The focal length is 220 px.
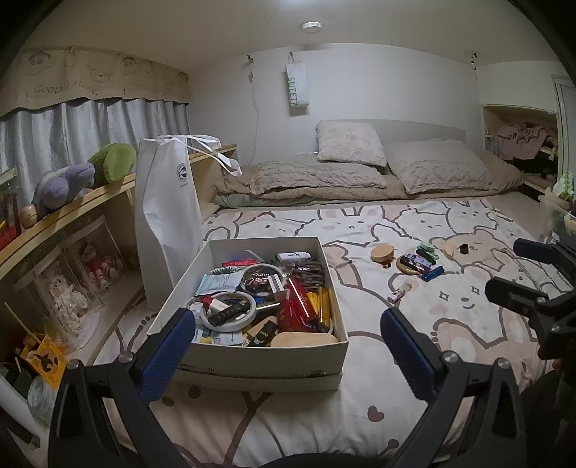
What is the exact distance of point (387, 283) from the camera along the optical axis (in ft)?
1.57

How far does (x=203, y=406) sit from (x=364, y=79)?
1.66 meters

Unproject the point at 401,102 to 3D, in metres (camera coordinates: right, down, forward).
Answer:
(0.773, -0.961, 1.085)

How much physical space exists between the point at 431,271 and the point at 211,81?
160.2 centimetres

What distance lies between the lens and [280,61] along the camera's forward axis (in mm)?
1035

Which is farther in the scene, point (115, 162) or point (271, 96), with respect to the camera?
point (271, 96)

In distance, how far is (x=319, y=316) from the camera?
0.32 m

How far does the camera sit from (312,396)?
26.9cm

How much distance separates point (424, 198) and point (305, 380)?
1.05 metres

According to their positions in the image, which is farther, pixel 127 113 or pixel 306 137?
pixel 306 137

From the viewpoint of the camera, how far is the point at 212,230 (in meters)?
0.82

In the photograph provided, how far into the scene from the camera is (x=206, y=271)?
1.563 ft

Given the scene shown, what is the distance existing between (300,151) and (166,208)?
1136 millimetres

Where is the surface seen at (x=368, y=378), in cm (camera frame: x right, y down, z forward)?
(12.9, 20.3, 28.1)

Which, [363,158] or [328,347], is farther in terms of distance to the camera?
[363,158]

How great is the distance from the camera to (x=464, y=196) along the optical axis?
88.6 centimetres

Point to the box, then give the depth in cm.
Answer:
(266, 351), 22.9 cm

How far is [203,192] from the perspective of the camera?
3.759ft
